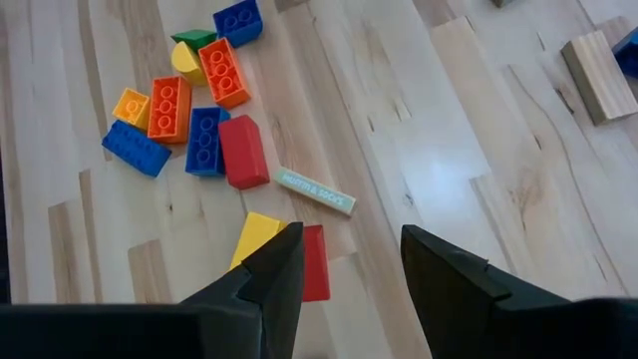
Query: What's the sideways direction that gets the gripper in line with the yellow block at (262,227)?
Result: left
Query: would the gripper's fingertips end up beyond the blue brick at (127,143) after going 150 mm forward? Write 1 for yes and 0 for no.
Result: 0
Query: Relative to the red block at (242,149), how far left/right, up/down and forward/back is the blue brick at (127,143), using the camera's directions? Use millimeters. A rough figure will do.
Result: left: 124 mm; up: 10 mm; forward: 33 mm
Query: To get to the yellow block at (262,227), does the blue brick at (127,143) need to travel up or down in the frame?
Result: down
Query: Would advancing the gripper 80 mm along its pointing direction carry the fingertips beyond the point level with the yellow block at (262,227)? Write 1 for yes and 0 for no.
Result: 0
